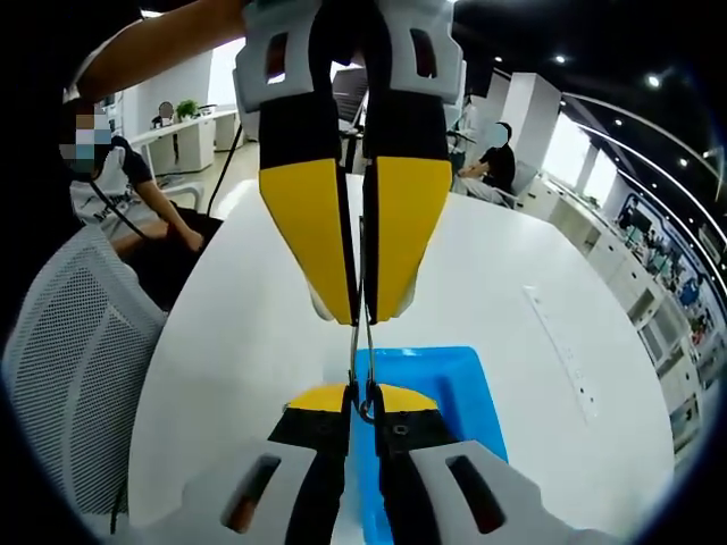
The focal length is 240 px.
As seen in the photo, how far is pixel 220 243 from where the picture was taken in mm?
341

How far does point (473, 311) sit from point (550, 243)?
1.894 ft

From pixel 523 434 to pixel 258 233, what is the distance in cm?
48.5

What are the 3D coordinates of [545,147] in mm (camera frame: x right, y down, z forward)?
(3274, -2378, 2969)

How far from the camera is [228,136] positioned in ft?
9.738

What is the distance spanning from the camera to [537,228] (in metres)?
0.705

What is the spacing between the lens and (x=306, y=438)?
63 mm

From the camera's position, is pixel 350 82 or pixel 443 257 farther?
pixel 350 82

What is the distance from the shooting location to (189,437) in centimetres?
13.6

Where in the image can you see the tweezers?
[370, 354]

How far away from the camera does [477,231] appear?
539 millimetres

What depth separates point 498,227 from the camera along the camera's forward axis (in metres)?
0.593

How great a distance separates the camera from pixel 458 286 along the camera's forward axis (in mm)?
365

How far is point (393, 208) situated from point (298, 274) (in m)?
0.281

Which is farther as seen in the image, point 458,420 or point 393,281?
point 458,420

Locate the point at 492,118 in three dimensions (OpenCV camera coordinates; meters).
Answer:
(2.273, -2.860, 3.183)

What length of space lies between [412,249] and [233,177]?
300.6cm

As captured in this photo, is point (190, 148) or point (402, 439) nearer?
point (402, 439)
